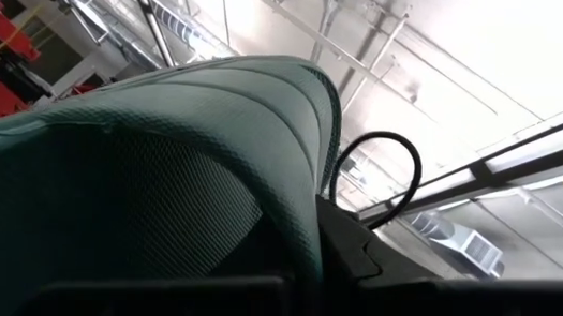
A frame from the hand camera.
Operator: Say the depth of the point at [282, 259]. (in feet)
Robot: 0.2
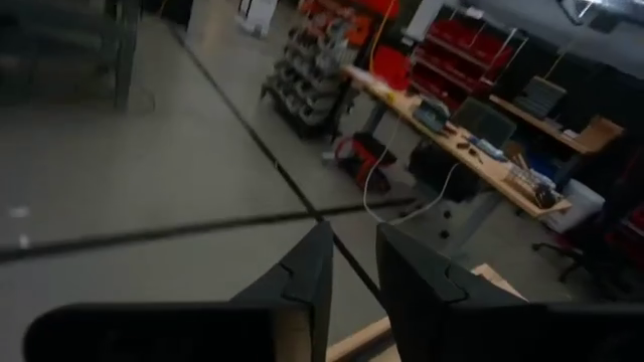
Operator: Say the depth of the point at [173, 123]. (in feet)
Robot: 8.0
